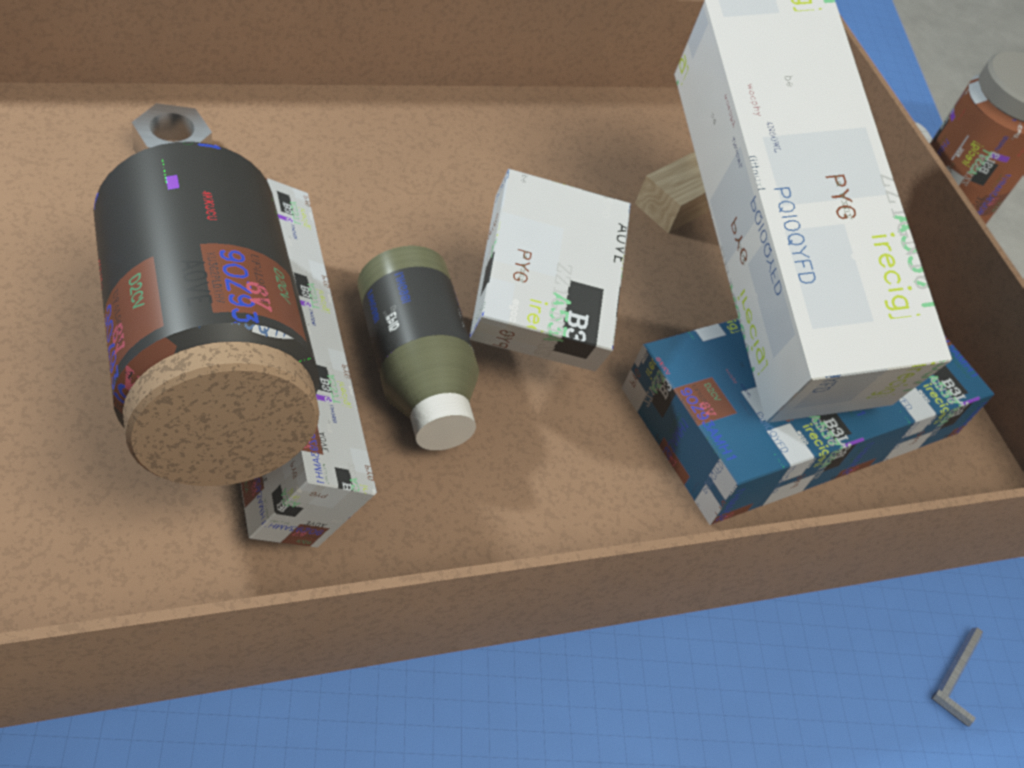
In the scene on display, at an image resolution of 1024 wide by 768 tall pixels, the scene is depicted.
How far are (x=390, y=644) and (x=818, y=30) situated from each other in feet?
1.249

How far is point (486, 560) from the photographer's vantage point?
53.7 cm

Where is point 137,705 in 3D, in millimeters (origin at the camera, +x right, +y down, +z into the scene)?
(-155, 133, 463)

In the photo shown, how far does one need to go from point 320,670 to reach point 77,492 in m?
0.141

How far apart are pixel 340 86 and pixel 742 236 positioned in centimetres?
30.1

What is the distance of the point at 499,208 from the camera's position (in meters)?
0.580

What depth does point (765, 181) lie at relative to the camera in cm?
55.0

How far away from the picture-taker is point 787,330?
53.6cm

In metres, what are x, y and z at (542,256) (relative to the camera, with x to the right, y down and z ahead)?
(0.016, -0.065, 0.568)

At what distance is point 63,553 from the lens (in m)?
0.492

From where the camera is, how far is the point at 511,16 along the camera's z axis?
0.722m

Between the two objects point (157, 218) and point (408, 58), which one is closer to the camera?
point (157, 218)

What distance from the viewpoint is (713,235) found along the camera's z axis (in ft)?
2.360

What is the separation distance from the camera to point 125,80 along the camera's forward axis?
68.4 cm

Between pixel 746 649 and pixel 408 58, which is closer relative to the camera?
pixel 746 649

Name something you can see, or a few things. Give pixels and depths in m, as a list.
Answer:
- bottle (420, 343): 0.548 m

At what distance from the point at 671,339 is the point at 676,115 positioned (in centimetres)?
25.6

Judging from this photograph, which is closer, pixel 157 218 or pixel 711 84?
pixel 157 218
